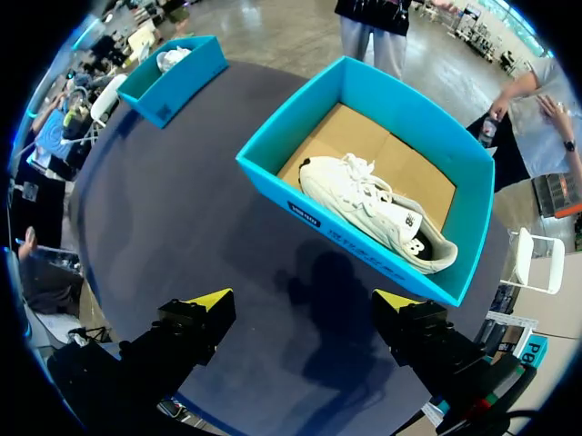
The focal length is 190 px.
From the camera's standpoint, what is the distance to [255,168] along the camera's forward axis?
220 mm

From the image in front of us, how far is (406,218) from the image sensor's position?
24.1cm

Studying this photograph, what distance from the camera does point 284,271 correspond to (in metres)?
0.337

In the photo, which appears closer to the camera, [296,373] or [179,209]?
[296,373]

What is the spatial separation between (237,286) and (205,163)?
10.97 inches

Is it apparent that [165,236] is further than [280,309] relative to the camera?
Yes

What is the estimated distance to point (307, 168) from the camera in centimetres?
30.1

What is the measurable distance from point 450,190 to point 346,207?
0.999 ft

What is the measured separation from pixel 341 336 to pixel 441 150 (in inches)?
17.16

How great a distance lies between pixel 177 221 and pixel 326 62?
6.555ft

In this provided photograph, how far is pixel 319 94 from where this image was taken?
290 millimetres

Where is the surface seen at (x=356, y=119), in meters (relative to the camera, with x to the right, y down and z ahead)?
(0.119, -0.238, 0.381)

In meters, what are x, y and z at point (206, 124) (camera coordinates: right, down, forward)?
(-0.248, -0.252, 0.397)

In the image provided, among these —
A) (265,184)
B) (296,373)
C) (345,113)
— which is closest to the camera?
(265,184)

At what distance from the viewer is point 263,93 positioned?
16.14 inches

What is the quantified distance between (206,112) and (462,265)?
660mm

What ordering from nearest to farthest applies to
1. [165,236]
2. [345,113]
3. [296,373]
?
[296,373] < [165,236] < [345,113]

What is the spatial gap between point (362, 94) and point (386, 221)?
11.37 inches

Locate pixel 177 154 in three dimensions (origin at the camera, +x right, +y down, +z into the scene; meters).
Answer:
(-0.319, -0.173, 0.385)

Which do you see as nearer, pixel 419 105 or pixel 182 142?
pixel 419 105

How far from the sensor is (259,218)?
0.354 m

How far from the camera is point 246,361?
0.305 meters

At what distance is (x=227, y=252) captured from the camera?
34.4 cm
